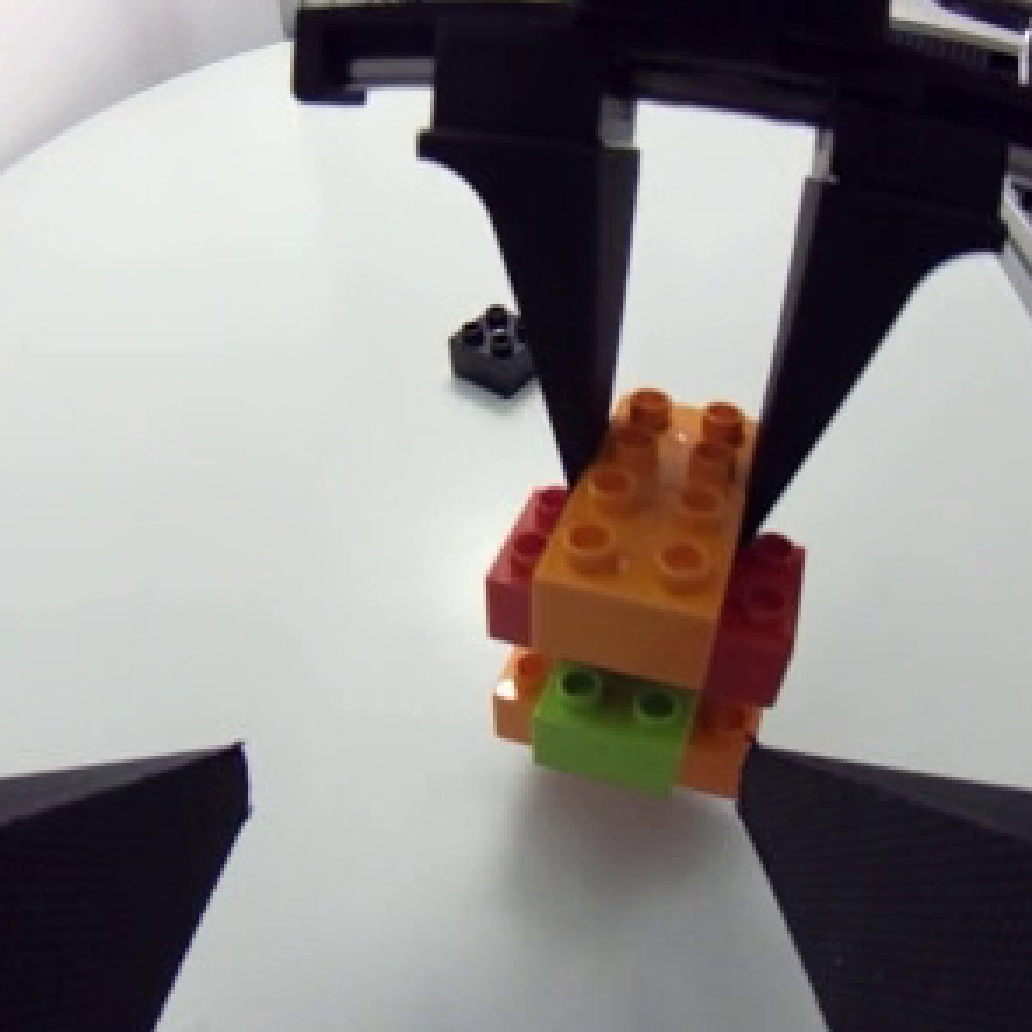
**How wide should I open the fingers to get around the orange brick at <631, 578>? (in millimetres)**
Approximately 30 millimetres.

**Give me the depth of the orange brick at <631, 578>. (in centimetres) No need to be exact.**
Approximately 13 centimetres.

